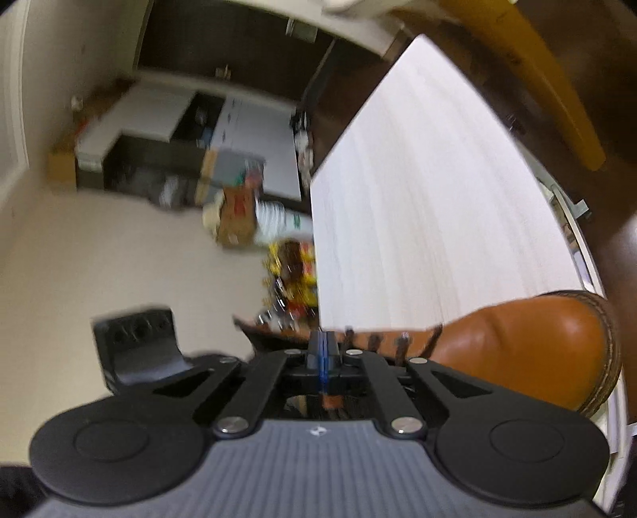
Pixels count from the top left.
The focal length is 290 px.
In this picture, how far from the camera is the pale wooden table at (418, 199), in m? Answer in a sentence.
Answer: Along the camera's viewing axis, the pale wooden table at (418, 199) is 0.368 metres out.
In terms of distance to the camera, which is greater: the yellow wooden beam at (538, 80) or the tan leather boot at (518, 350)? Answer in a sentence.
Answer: Depth comparison of the yellow wooden beam at (538, 80) and the tan leather boot at (518, 350): the farther is the yellow wooden beam.
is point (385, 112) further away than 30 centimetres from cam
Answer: yes
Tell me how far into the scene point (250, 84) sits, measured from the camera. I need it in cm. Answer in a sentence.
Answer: From the viewpoint of this photo, point (250, 84) is 281.6 centimetres away.
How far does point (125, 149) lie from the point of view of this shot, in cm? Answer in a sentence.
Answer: Point (125, 149) lies at roughly 192.0 centimetres from the camera.
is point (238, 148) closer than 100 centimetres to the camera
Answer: no
